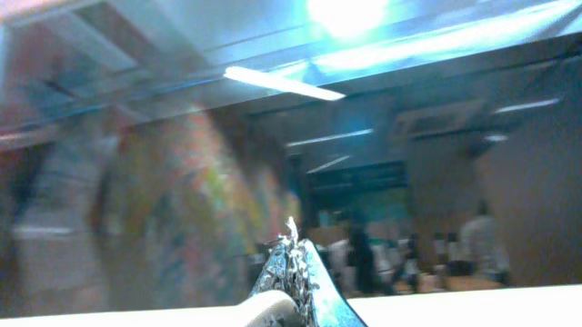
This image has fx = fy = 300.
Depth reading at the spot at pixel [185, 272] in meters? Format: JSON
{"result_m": 1.74}
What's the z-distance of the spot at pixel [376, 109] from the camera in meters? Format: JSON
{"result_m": 2.90}
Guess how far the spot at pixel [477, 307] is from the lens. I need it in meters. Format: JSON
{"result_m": 0.45}
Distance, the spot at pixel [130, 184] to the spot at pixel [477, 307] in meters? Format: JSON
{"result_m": 1.59}
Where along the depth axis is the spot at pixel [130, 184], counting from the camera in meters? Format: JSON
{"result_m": 1.56}
